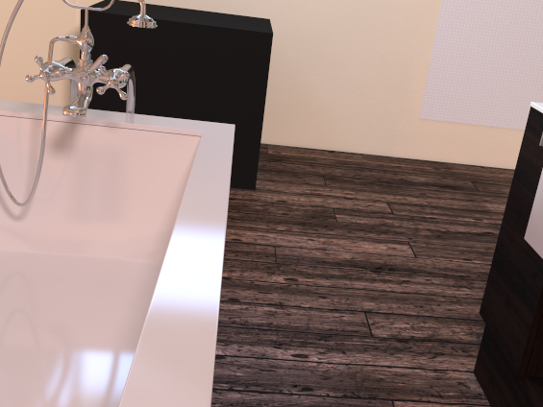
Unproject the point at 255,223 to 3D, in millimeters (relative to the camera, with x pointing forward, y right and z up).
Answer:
(3828, -71, -89)

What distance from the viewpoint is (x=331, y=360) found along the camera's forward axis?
2.58m

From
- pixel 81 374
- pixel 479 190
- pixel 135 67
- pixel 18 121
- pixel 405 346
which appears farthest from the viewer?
pixel 479 190

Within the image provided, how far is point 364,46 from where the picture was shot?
5.24 meters

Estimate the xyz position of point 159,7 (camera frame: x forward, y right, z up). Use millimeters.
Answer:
(4719, -588, 1034)

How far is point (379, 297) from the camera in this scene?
3120 mm

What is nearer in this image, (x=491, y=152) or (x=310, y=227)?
(x=310, y=227)

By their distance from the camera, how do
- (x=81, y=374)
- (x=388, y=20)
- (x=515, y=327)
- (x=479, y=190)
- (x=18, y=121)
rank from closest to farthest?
(x=81, y=374) < (x=515, y=327) < (x=18, y=121) < (x=479, y=190) < (x=388, y=20)

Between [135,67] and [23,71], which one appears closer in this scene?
[135,67]

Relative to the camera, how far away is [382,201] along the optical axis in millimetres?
4411

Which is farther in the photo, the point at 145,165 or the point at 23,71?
the point at 23,71

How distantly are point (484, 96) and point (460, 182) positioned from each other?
27.3 inches

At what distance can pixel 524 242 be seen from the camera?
2.21 meters

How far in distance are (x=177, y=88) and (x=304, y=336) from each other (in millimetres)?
1828

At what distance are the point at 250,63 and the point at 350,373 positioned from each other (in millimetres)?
2042

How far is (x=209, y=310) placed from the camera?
124 centimetres

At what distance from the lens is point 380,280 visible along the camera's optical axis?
129 inches

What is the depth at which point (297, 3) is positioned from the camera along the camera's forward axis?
516 centimetres

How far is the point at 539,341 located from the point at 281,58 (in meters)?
3.44

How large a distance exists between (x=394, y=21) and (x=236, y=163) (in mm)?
1559

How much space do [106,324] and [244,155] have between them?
7.74 feet

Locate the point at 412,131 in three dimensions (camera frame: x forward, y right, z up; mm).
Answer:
(5412, 896, 454)

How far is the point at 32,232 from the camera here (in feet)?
7.92
